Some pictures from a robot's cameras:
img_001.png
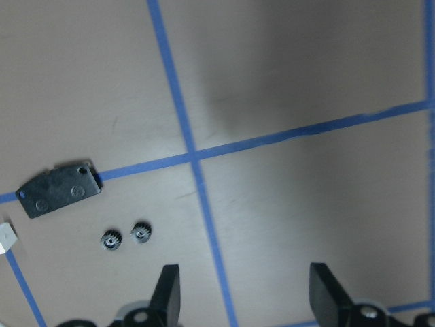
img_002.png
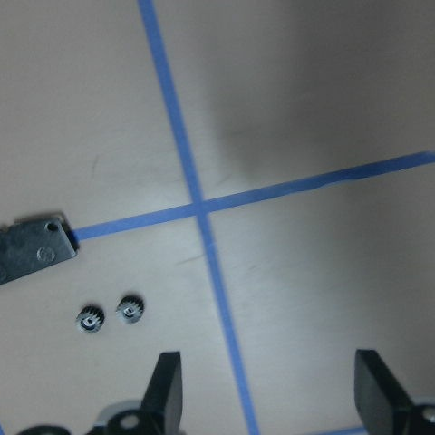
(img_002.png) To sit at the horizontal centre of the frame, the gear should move right.
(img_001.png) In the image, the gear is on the left.
